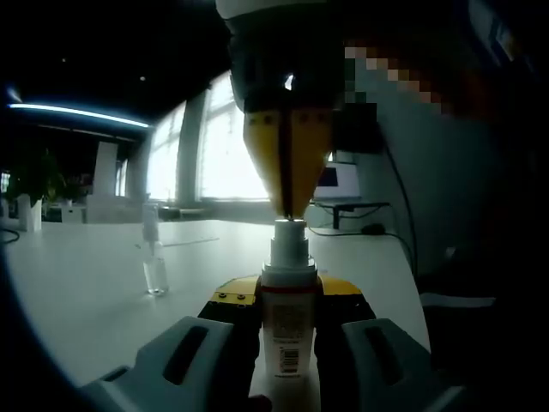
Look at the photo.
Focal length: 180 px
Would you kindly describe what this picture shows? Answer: Yellow-and-black gripper fingers are around a white bottle at a white table in a dim room, with a clear bottle standing to the left and bright windows behind.
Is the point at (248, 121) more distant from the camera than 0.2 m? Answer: no
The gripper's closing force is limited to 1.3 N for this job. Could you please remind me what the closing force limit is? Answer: 1.3 N
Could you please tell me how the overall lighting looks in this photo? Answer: Dim, with bright windows
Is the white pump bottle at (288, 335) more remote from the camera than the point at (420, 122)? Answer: no
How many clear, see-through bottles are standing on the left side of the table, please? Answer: Just one
